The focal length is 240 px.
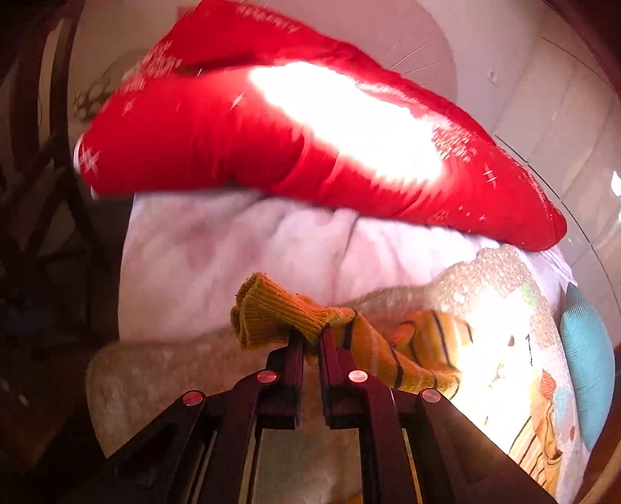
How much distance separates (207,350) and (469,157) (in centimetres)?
42.7

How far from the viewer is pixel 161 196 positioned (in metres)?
0.235

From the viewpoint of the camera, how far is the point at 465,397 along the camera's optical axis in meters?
0.196

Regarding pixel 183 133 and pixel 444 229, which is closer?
pixel 183 133

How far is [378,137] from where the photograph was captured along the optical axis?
0.243 metres

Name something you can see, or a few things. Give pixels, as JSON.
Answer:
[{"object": "orange striped knit garment", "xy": [373, 345]}]

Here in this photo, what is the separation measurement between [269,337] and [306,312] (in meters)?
0.023

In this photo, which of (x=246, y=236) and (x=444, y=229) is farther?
(x=444, y=229)

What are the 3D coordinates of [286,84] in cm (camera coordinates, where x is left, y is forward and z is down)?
(2.5, 22.9, -22.3)

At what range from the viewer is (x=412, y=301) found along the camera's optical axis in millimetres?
258

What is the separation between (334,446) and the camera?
14.5 cm

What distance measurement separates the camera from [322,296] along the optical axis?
0.230 m

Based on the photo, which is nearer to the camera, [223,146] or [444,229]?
[223,146]

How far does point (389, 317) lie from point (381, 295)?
26 millimetres

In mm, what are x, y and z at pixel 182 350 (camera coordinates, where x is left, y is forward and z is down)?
(95, 158, 64)

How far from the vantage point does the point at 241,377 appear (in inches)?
6.35

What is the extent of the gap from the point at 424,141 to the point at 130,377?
0.410 meters

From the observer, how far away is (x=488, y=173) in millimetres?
302
